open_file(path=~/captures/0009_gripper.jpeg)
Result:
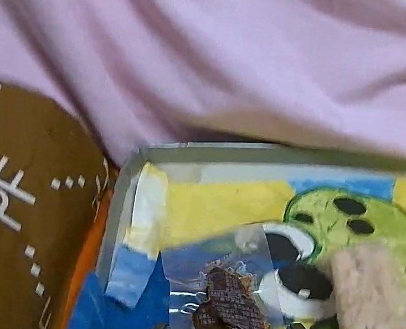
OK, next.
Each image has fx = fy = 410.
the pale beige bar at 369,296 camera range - 173mm
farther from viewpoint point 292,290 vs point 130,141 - point 130,141
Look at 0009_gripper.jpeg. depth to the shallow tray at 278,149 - 300mm
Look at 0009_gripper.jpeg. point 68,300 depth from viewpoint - 183mm
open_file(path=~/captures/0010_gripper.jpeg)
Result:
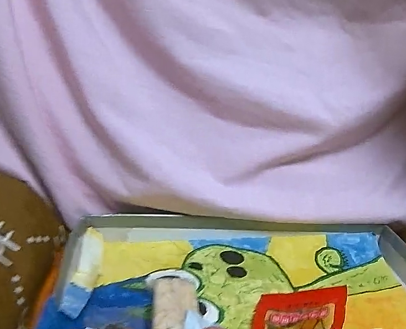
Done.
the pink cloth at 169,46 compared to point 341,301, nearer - point 341,301
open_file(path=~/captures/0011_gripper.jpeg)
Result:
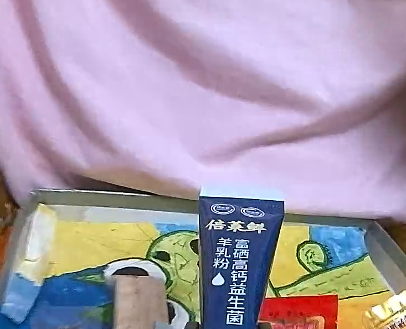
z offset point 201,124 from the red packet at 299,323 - 98mm
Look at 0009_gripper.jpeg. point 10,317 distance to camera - 148mm
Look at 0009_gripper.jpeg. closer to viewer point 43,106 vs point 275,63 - point 43,106
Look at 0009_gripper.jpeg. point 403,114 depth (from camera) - 299mm
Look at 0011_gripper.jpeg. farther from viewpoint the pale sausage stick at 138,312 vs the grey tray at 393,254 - the grey tray
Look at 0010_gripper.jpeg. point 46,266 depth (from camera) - 325mm
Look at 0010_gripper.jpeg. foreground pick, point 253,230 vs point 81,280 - point 81,280
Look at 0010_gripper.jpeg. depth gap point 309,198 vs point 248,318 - 113mm
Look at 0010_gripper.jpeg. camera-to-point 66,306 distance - 300mm
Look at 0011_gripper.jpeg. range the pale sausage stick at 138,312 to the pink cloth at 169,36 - 237mm
